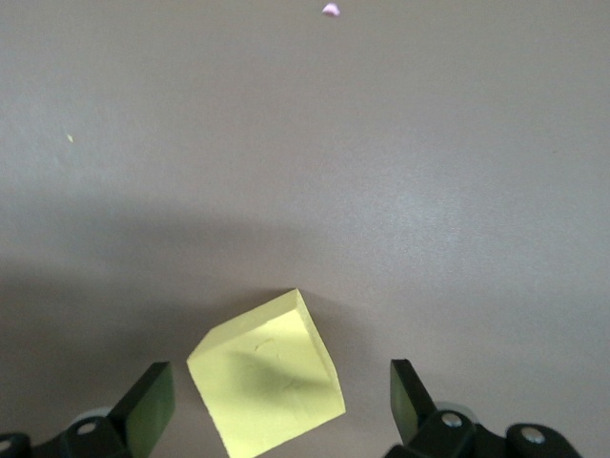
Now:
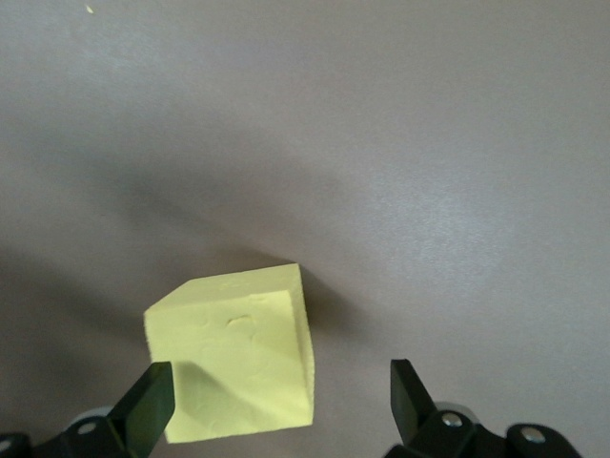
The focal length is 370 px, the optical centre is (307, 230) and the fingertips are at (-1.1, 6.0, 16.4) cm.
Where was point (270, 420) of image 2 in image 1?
[311, 420]
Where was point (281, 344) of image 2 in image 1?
[302, 354]
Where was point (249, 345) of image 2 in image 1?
[277, 363]
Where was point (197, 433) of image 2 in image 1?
[257, 448]
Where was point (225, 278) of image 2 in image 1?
[242, 317]
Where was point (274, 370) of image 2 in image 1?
[303, 379]
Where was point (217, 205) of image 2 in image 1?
[218, 261]
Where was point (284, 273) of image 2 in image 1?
[288, 298]
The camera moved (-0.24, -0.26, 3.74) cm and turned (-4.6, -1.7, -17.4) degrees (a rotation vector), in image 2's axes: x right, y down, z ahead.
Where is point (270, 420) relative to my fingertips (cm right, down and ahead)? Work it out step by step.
In image 1: (311, 420)
Lens distortion: small
With the camera's turn undone = (311, 420) rotated by (4.6, 1.7, 17.4) degrees = (271, 379)
Parallax in y = 379 - 420 = -41 px
Pixels from centre = 379 - 230 = 149 px
Depth = (focal length * move down - pixels from centre * move ahead) / parallax = (370 * (-0.26) - 149 * 3.74) / (-41) = (-96.2 - 557.26) / (-41) = -653.46 / (-41) = 15.9 cm
Right of the camera = (x - centre x) * depth / focal length = (270 - 307) * 15.9 / 370 = -1.6 cm
Down from the camera = (y - centre y) * depth / focal length = (420 - 230) * 15.9 / 370 = 8.2 cm
Offset = (right, down, depth) - fingertips = (-1.6, 8.2, 15.9) - (-1.1, 6.0, 16.4) = (-0.5, 2.2, -0.5) cm
If I closed now, would that point be between the fingertips? no
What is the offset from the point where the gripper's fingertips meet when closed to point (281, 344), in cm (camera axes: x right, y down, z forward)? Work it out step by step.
In image 1: (302, 354)
Lens distortion: small
With the camera's turn undone = (302, 354) rotated by (4.6, 1.7, 17.4) degrees = (281, 317)
Parallax in y = 317 - 344 = -27 px
Pixels from centre = 317 - 230 = 87 px
Depth = (focal length * move down - pixels from centre * move ahead) / parallax = (370 * (-0.26) - 87 * 3.74) / (-27) = (-96.2 - 325.38) / (-27) = -421.58 / (-27) = 15.6 cm
Right of the camera = (x - centre x) * depth / focal length = (281 - 307) * 15.6 / 370 = -1.1 cm
Down from the camera = (y - centre y) * depth / focal length = (344 - 230) * 15.6 / 370 = 4.8 cm
Offset = (right, down, depth) - fingertips = (-1.1, 4.8, 15.6) - (-1.1, 6.0, 16.4) = (0.0, -1.2, -0.8) cm
If I closed now, would that point be between the fingertips? maybe
